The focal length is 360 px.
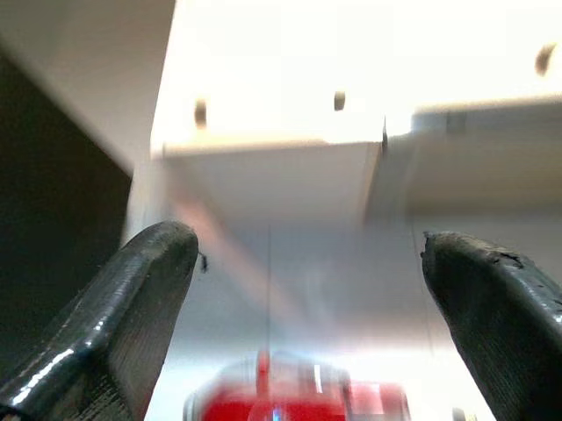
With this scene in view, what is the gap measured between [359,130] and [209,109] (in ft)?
0.662

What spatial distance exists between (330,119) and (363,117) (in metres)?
0.041

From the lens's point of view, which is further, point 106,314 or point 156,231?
point 156,231

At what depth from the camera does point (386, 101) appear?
45.0 centimetres

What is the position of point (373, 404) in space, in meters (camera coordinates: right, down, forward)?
(0.100, 0.219, 0.386)

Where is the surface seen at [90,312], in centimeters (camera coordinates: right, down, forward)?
(-3.2, 1.8, 5.8)

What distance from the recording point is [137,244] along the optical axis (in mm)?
76

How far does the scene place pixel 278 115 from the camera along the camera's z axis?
0.464 metres

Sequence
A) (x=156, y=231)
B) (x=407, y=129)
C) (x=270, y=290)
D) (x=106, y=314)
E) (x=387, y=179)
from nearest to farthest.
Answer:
1. (x=106, y=314)
2. (x=156, y=231)
3. (x=407, y=129)
4. (x=387, y=179)
5. (x=270, y=290)

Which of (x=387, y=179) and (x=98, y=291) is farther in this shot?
(x=387, y=179)

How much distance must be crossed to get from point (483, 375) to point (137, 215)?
2.588 ft

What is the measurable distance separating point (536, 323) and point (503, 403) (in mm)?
21

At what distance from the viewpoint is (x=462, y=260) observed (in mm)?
82

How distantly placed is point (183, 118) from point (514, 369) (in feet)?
1.551

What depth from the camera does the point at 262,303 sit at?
0.668m

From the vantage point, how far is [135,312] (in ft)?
0.210

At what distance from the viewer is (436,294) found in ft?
0.310

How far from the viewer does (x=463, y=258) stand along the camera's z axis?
3.21 inches

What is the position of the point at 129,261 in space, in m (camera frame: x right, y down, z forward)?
(-0.030, 0.011, 0.069)

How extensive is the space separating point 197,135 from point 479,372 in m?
0.442

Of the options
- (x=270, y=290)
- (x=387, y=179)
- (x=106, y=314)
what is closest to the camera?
(x=106, y=314)

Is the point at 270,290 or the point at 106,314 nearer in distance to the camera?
the point at 106,314

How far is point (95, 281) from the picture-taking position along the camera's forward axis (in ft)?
0.214
